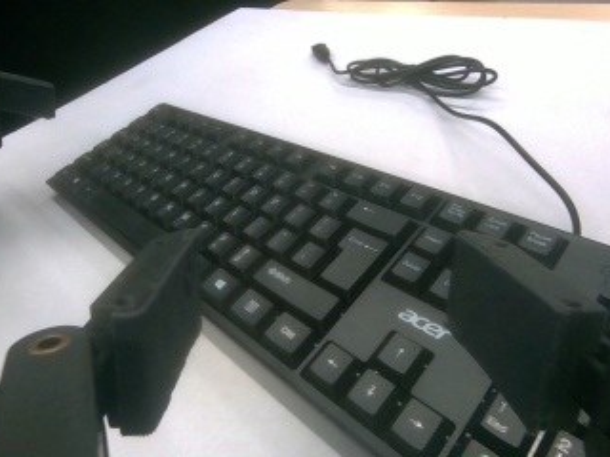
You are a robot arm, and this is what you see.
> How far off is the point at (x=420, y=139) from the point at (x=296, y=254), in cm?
About 13.8 centimeters
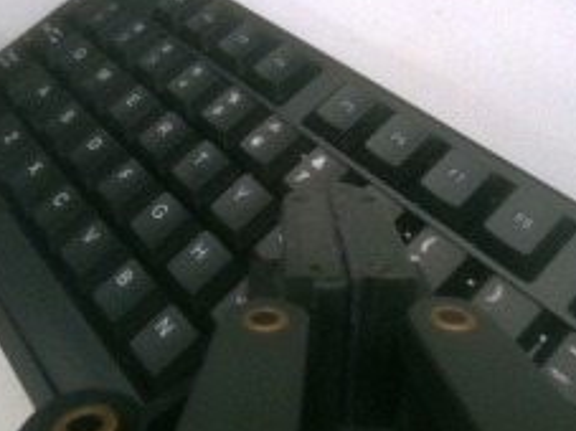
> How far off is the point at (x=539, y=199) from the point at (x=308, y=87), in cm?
About 7.2 centimeters
